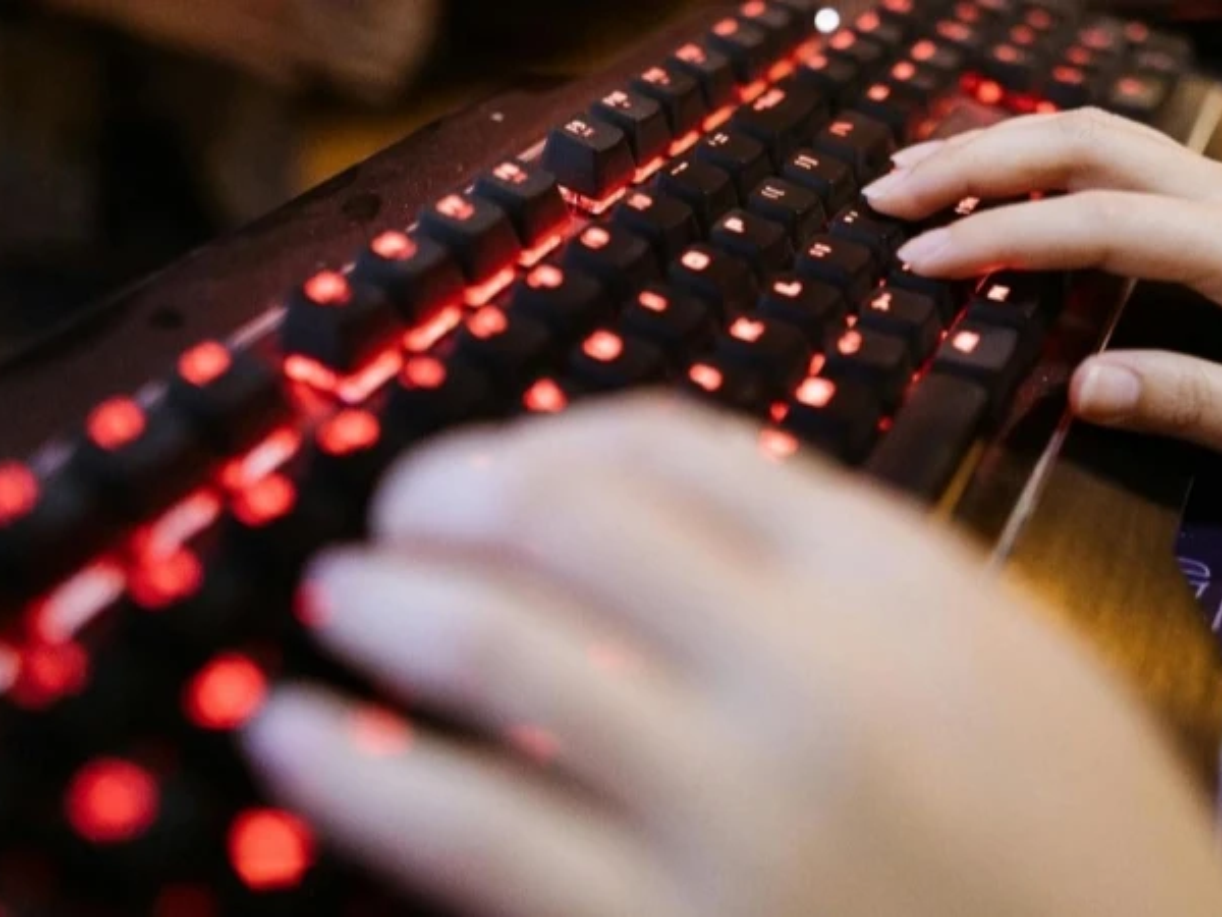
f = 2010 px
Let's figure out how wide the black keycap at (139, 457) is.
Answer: 0.018 m
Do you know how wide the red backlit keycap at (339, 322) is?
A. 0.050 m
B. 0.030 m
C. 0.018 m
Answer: C
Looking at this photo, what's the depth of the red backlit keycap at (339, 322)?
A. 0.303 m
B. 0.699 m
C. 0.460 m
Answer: A
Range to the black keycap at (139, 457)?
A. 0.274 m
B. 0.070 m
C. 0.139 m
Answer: A
